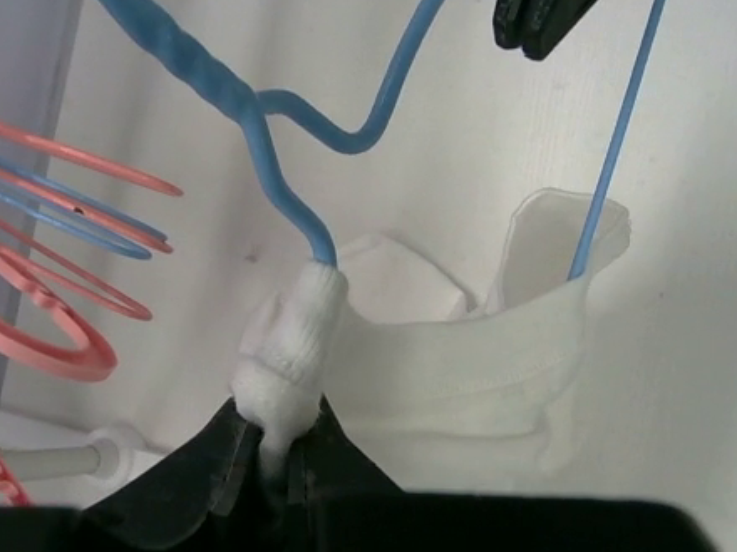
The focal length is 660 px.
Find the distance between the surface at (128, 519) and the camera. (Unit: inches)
Roughly 2.8 inches.
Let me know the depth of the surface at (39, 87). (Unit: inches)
Roughly 26.4 inches.
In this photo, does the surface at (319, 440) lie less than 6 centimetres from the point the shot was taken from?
Nope.
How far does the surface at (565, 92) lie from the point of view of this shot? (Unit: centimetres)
Roughly 50.9 centimetres.
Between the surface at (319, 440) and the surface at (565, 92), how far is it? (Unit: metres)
Roughly 0.459 metres.
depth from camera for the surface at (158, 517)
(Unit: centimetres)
Roughly 7.1 centimetres.
